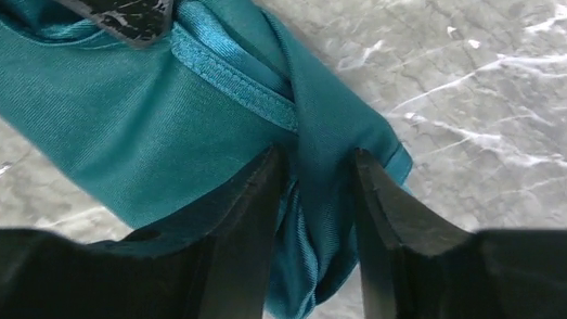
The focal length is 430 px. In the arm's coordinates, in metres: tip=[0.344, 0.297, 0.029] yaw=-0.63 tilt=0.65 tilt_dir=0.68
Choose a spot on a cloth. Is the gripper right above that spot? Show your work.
Cloth: pixel (150, 127)
Where the gripper would land: (314, 159)
Error right in the picture ≈ -0.053 m
Error up in the picture ≈ 0.015 m
Picture right, in the arm's axes = (cos(yaw), sin(yaw)) = (cos(-0.63), sin(-0.63)) = (0.808, -0.589)
Picture up, in the arm's axes = (-sin(yaw), cos(yaw)) = (0.589, 0.808)
Move = error right × picture right + error up × picture up = -0.053 × (0.808, -0.589) + 0.015 × (0.589, 0.808) = (-0.034, 0.043) m
New position = tip + move = (0.344, 0.297) + (-0.034, 0.043) = (0.310, 0.340) m
Distance to move = √((-0.034)² + 0.043²) = 0.055 m
Lined up (within 0.02 m)? 0.055 ≥ 0.02, so no
